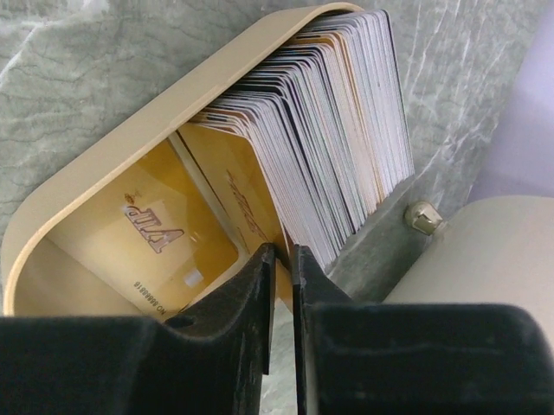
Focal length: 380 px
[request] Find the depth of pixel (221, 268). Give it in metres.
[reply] 0.200 m
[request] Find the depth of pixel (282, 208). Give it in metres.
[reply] 0.140 m
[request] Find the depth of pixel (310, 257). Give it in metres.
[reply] 0.125 m
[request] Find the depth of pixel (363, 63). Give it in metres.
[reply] 0.145 m
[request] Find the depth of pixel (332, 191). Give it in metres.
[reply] 0.152 m
